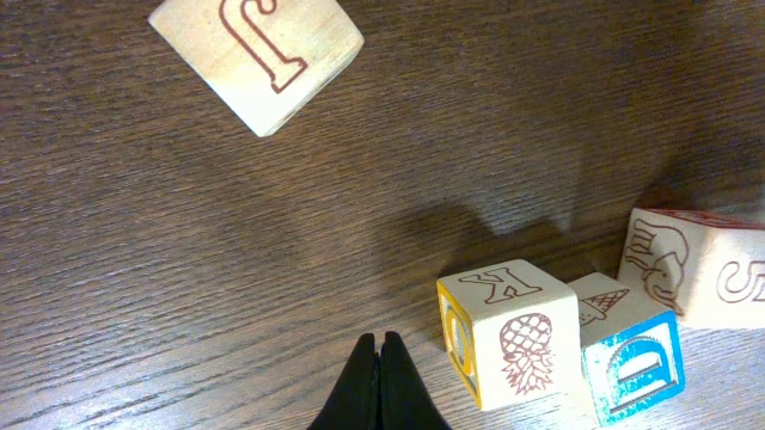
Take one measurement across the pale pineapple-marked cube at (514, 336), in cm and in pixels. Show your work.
Physical span ≈ 4.0 cm
Edge pixels: (497, 264), (529, 399)
Span in pixels = sqrt((529 - 497)^2 + (399 - 264)^2) = 139 px
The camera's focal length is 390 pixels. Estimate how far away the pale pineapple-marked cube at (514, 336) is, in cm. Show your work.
Depth = focal length * physical span / span in pixels = 390 * 4.0 / 139 = 11.2 cm
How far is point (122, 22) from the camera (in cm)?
9.8
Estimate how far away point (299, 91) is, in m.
0.080
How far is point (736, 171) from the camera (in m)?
0.140
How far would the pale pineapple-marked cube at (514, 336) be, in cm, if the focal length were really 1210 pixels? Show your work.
Depth = focal length * physical span / span in pixels = 1210 * 4.0 / 139 = 34.8 cm
